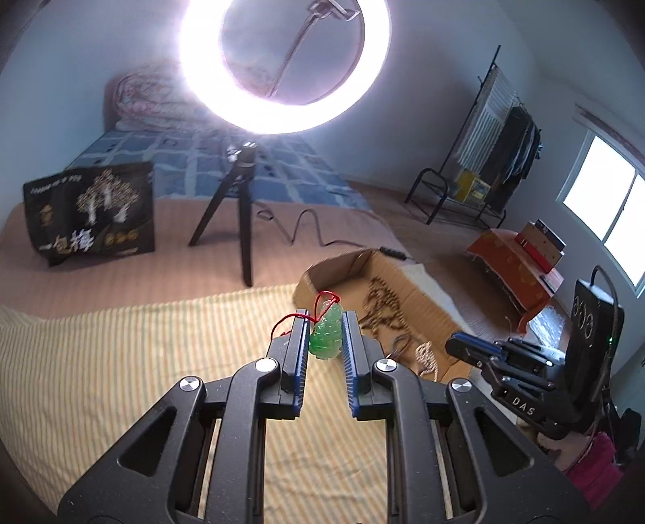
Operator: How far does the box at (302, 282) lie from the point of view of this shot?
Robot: 32.9 centimeters
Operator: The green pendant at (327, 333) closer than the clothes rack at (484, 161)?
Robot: Yes
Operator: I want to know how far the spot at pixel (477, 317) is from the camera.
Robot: 110.5 centimeters
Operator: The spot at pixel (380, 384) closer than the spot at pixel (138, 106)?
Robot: Yes
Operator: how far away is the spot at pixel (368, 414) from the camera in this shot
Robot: 6.8 centimeters
